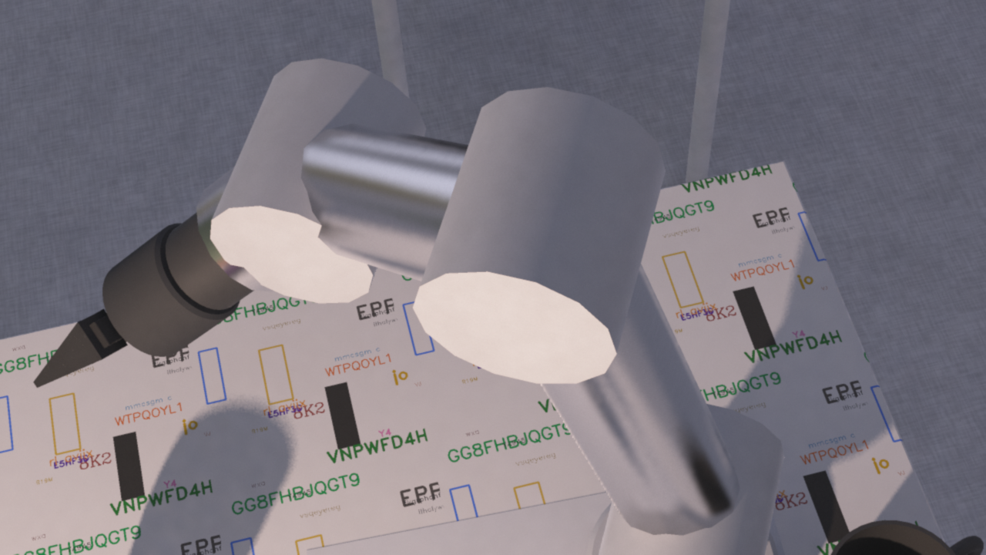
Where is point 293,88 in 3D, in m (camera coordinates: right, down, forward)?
(-0.118, -0.112, 0.958)

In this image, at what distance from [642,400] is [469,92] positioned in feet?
4.664

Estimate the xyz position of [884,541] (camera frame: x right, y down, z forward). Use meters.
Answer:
(0.258, 0.174, 1.066)

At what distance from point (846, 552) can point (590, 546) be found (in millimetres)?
173

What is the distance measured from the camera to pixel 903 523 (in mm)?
1042

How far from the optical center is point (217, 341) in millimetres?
1249

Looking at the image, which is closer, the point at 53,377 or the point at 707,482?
the point at 707,482

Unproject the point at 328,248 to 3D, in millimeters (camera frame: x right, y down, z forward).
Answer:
(-94, -17, 929)

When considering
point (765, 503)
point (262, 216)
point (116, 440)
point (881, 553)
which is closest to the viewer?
point (262, 216)

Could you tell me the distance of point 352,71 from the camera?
957 mm

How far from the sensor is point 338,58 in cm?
228.0

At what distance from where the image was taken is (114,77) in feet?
7.476

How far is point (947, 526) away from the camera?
74.11 inches

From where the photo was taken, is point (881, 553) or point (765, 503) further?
point (881, 553)

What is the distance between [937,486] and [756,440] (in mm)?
975

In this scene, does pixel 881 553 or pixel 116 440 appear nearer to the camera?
pixel 881 553

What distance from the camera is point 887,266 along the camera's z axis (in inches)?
81.44

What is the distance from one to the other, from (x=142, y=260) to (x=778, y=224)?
0.521 meters

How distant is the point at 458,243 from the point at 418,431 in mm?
469

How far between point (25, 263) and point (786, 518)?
4.208 ft

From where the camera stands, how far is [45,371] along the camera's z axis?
3.523 feet

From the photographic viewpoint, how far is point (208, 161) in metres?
2.196

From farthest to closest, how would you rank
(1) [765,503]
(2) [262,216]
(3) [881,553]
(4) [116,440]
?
(4) [116,440]
(3) [881,553]
(1) [765,503]
(2) [262,216]
